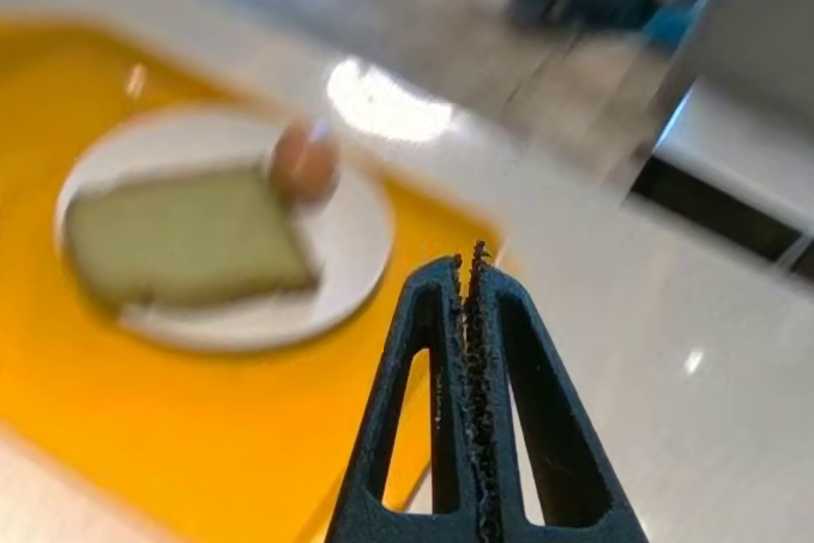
**Question:** Estimate the camera-relative 3D coordinates of the pale green bread. Units: centimeters. Axes: x forward, y right, z down.
**Answer:** [45.0, -12.3, -5.1]

